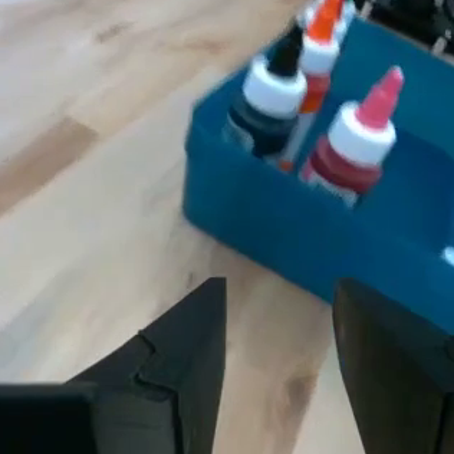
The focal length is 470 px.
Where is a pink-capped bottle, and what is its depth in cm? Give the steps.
Position in the image: (342, 170)
Endpoints: (330, 192), (400, 70)
Size in the image = sqrt((400 - 330)^2 + (192 - 70)^2) = 141 px
Real size: about 6.1 cm
Depth = focal length * real size / size in the image = 470 * 6.1 / 141 = 20.3 cm
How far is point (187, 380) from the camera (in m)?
0.07
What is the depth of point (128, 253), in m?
0.24
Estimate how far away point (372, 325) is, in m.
0.08
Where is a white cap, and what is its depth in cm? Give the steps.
Position in the image: (361, 142)
Endpoints: (334, 122), (388, 151)
Size in the image = sqrt((388 - 334)^2 + (151 - 122)^2) = 61 px
Real size: about 2.8 cm
Depth = focal length * real size / size in the image = 470 * 2.8 / 61 = 21.6 cm
